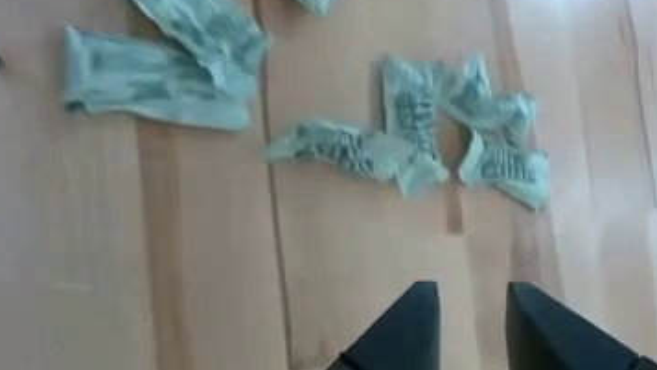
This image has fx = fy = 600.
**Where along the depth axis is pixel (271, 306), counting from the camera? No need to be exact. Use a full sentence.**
In camera coordinates, pixel (271, 306) has a depth of 0.22 metres.

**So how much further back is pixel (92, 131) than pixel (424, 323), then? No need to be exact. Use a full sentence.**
Taking pixel (424, 323) as the reference, pixel (92, 131) is farther away by 0.12 metres.

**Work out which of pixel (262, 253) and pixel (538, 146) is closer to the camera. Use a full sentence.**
In the comparison between pixel (262, 253) and pixel (538, 146), the closer to the camera is pixel (262, 253).

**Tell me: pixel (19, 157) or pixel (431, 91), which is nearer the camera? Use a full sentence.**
Pixel (19, 157) and pixel (431, 91) differ in depth, and the closer of them is pixel (19, 157).

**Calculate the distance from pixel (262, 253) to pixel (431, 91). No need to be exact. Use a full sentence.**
The 3D distance between pixel (262, 253) and pixel (431, 91) comes to 0.10 metres.

